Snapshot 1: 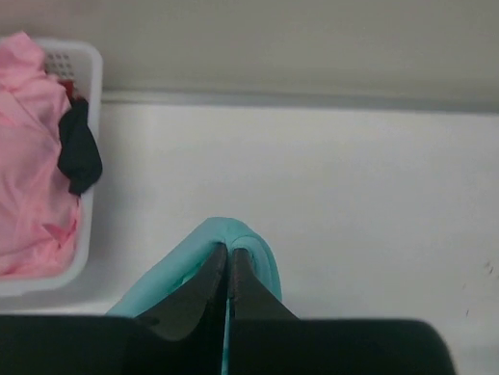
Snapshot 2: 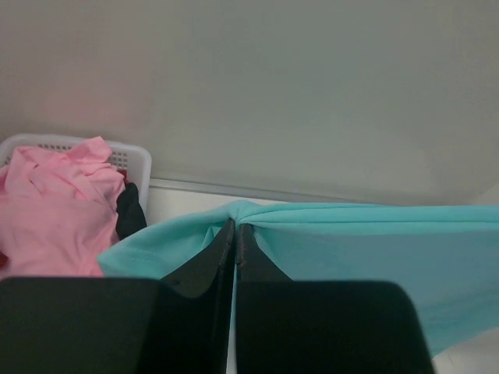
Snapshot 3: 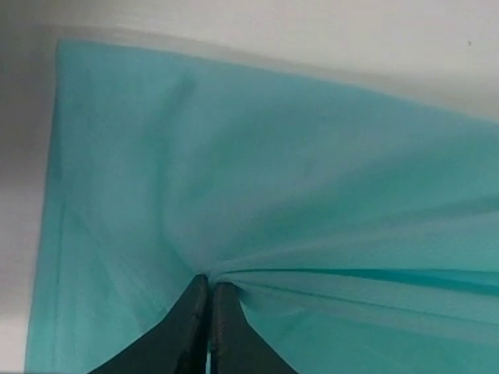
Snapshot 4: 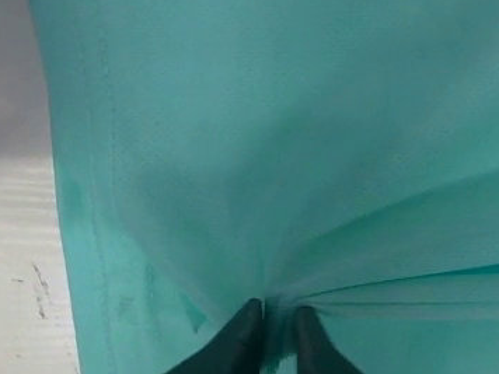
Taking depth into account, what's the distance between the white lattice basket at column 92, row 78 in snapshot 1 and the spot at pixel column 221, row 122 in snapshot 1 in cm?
20.7 centimeters
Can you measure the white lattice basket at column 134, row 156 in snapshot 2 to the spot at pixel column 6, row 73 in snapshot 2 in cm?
23.8 centimeters
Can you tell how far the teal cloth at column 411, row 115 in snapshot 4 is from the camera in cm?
17.2 centimeters
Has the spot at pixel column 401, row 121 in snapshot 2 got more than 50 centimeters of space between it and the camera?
yes
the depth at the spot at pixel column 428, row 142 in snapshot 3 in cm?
22.1 centimeters
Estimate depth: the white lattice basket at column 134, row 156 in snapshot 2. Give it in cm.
61.7 centimeters
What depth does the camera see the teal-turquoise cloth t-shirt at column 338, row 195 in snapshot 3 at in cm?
21.8 centimeters
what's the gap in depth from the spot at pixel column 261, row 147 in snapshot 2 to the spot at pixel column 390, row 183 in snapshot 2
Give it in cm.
13.4 centimeters
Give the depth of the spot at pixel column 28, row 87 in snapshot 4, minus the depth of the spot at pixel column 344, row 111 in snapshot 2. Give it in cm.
-41.3 centimeters
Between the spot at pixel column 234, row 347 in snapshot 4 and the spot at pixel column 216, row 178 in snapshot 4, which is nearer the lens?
the spot at pixel column 234, row 347 in snapshot 4
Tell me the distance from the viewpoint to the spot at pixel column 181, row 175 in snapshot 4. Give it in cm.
17.9 centimeters
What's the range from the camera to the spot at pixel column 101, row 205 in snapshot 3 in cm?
20.6 centimeters
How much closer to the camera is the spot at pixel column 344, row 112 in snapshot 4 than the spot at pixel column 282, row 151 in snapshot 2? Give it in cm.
49.9 centimeters
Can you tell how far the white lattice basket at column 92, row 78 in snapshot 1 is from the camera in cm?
51.1 centimeters
